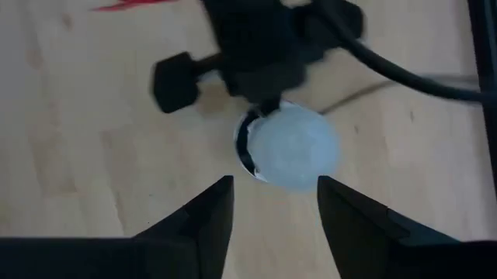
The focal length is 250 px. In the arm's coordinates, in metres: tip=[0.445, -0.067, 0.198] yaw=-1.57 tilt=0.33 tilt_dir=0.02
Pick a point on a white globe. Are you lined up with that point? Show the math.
White globe: pixel (293, 139)
Where the gripper would land: (266, 165)
Error right in the picture ~ 0.018 m
Error up in the picture ~ 0.018 m
Picture right, in the arm's axes = (cos(yaw), sin(yaw)) = (cos(-1.57), sin(-1.57)) = (0.001, -1.000)
Picture up, in the arm's axes = (-sin(yaw), cos(yaw)) = (1.000, 0.001)
Move = error right * picture right + error up * picture up = 0.018 * (0.001, -1.000) + 0.018 * (1.000, 0.001) = (0.018, -0.018) m
Target = tip + move = (0.445, -0.067) + (0.018, -0.018) = (0.463, -0.085) m
Length of the move = sqrt(0.018**2 + (-0.018)**2) = 0.025 m
Lined up (within 0.02 m)? 0.025 >= 0.02, so no
